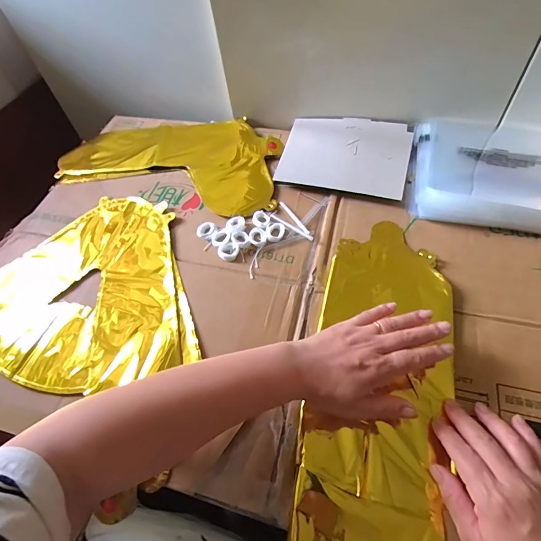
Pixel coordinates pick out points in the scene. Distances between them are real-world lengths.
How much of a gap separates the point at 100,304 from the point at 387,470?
0.376m

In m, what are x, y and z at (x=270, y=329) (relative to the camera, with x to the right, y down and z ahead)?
(0.000, 0.070, 0.416)

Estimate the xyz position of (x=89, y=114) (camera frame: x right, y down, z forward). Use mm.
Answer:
(-537, -460, 1039)

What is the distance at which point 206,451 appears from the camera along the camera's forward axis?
347mm

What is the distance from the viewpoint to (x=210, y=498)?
0.331 metres

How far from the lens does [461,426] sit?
323 millimetres

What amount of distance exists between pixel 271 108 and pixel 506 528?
69.1cm

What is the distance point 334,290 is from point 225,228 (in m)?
0.183

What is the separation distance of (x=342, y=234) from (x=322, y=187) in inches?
3.99

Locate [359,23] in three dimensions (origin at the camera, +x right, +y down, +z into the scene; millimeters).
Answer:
(155, -429, 611)

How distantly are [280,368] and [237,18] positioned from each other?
0.547 meters

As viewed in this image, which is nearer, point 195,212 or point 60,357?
point 60,357

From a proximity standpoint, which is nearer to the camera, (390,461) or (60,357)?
(390,461)

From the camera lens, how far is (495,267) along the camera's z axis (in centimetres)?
44.2

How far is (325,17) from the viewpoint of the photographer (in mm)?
604

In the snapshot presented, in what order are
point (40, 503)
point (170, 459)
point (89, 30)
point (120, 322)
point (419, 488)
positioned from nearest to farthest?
point (40, 503) < point (170, 459) < point (419, 488) < point (120, 322) < point (89, 30)

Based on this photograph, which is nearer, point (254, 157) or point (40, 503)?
point (40, 503)

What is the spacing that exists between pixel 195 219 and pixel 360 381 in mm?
342

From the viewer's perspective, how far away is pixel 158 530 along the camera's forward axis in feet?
1.483

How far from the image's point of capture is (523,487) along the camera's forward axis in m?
0.268

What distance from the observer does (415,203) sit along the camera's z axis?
49.2 cm

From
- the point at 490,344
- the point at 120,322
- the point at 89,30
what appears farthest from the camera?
the point at 89,30

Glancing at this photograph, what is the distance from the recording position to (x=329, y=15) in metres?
0.602
